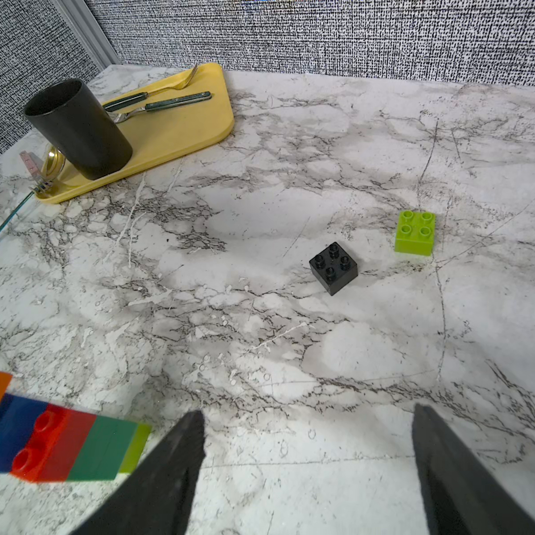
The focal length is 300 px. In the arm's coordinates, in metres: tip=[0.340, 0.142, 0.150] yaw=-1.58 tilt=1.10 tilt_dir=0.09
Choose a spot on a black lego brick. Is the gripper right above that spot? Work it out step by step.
Black lego brick: pixel (332, 264)
Going straight down, the gripper lands at: (344, 464)
Gap right in the image ≈ 0.001 m
Gap up in the image ≈ 0.141 m
Image right, in the arm's axes = (cos(yaw), sin(yaw)) = (cos(-1.58), sin(-1.58)) = (-0.009, -1.000)
Image up, in the arm's axes = (-sin(yaw), cos(yaw)) = (1.000, -0.009)
Move = gap right × image right + gap up × image up = 0.001 × (-0.009, -1.000) + 0.141 × (1.000, -0.009) = (0.141, -0.002) m
Target = tip + move = (0.340, 0.142) + (0.141, -0.002) = (0.481, 0.140) m
Length of the move = √(0.141² + (-0.002)²) = 0.141 m
Lined up (within 0.02 m)? 0.141 ≥ 0.02, so no
